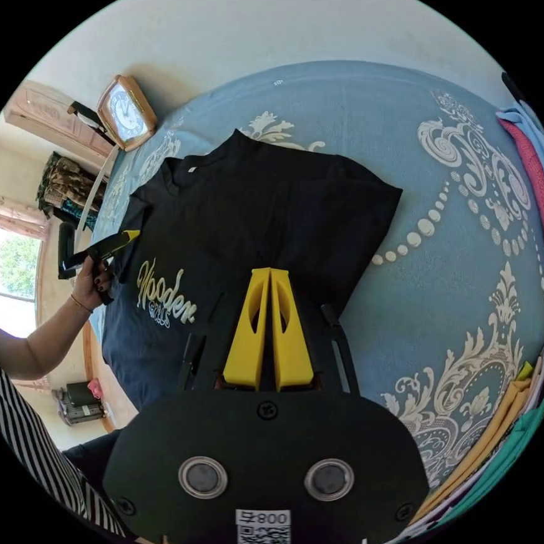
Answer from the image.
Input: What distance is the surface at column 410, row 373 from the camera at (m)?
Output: It's about 0.137 m away.
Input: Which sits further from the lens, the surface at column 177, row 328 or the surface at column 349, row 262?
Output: It would be the surface at column 177, row 328.
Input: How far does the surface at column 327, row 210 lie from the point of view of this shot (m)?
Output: Depth: 0.199 m.
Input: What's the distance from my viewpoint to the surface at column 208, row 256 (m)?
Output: Looks like 0.267 m.
